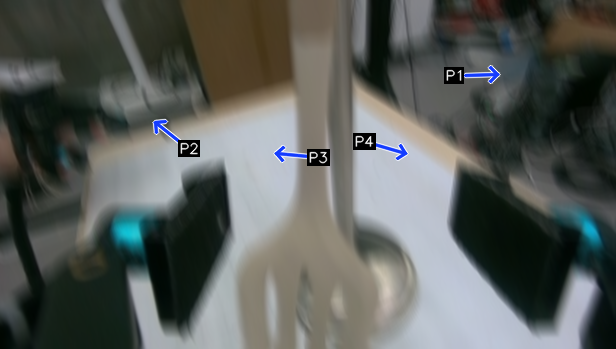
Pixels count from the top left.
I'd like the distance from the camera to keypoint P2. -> 2.1 m
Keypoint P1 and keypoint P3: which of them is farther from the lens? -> keypoint P1
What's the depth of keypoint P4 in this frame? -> 0.5 m
